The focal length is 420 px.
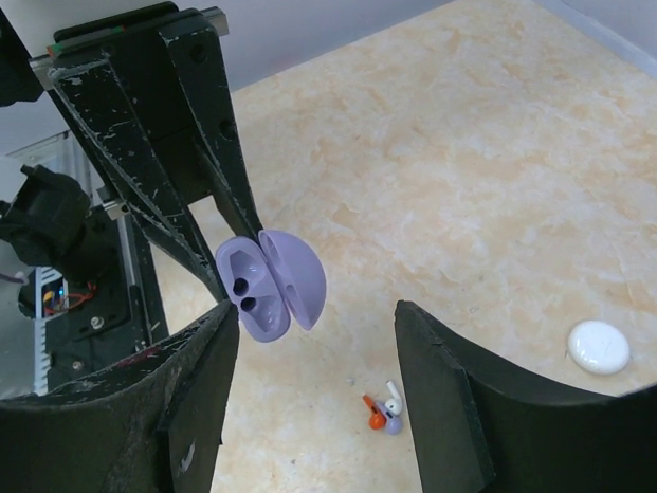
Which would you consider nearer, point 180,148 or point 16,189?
point 180,148

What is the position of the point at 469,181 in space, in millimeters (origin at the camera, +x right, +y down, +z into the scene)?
(174, -80, 511)

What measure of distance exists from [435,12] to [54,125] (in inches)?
26.41

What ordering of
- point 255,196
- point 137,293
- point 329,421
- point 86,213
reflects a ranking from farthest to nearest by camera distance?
point 255,196
point 137,293
point 86,213
point 329,421

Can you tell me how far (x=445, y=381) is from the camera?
0.291ft

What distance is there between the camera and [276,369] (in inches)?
16.77

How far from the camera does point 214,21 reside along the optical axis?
0.177m

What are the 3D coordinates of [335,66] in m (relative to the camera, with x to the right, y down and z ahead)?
(0.012, -0.294, 0.678)

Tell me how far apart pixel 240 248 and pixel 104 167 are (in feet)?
0.221

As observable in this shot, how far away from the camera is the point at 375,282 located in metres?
0.460

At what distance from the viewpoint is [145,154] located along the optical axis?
0.173 metres

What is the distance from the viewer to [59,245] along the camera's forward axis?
44.1 centimetres

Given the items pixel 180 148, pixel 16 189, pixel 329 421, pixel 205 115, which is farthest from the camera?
pixel 16 189

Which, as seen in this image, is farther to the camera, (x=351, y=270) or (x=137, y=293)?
(x=137, y=293)

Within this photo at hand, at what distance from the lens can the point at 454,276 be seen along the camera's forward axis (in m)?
0.448

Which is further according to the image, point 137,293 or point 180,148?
point 137,293

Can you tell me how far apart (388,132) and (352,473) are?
0.423 m

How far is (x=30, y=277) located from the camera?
1.780ft

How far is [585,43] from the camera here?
2.002 feet

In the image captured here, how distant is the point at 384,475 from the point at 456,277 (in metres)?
0.209

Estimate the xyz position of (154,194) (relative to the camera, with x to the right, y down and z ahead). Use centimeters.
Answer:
(-7.5, -2.2, 17.8)

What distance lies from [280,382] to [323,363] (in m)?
0.047

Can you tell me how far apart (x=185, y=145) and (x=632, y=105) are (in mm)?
584
